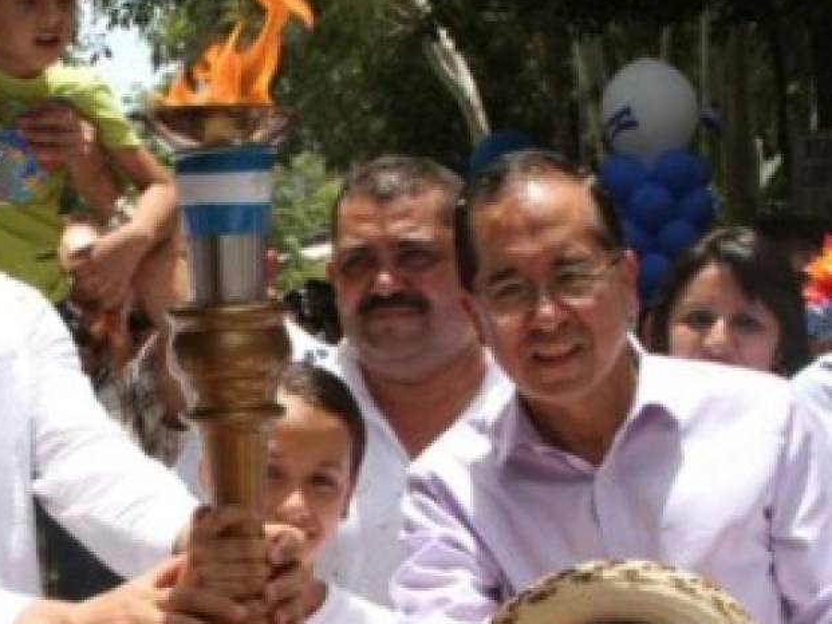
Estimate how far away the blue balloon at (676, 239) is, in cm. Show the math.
Edge pixels: (660, 252), (691, 222)
True size ≈ 26.1 cm
Size in the image = √((691 - 660)² + (252 - 222)²) = 43 px
Focal length ≈ 2460 px
Distance from the camera = focal length × true size / size in the image = 2460 × 26.1 / 43 = 1493.2 cm
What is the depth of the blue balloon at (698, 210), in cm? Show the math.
Edge pixels: (697, 188), (697, 234)
True size ≈ 28.4 cm
Size in the image = 234 - 188 = 46 px
Distance from the camera = focal length × true size / size in the image = 2460 × 28.4 / 46 = 1518.8 cm
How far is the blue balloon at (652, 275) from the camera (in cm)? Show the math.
Edge pixels: (647, 252), (648, 303)
True size ≈ 29.9 cm
Size in the image = √((648 - 647)² + (303 - 252)²) = 51 px
Distance from the camera = focal length × true size / size in the image = 2460 × 29.9 / 51 = 1442.2 cm
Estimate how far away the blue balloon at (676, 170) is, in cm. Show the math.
Edge pixels: (650, 172), (708, 172)
True size ≈ 36.7 cm
Size in the image = 708 - 650 = 58 px
Distance from the camera = focal length × true size / size in the image = 2460 × 36.7 / 58 = 1556.6 cm
